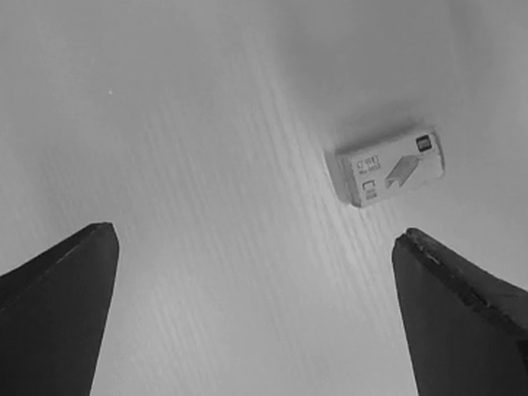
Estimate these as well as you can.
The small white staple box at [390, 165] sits 18.8 cm from the gripper's fingertips.
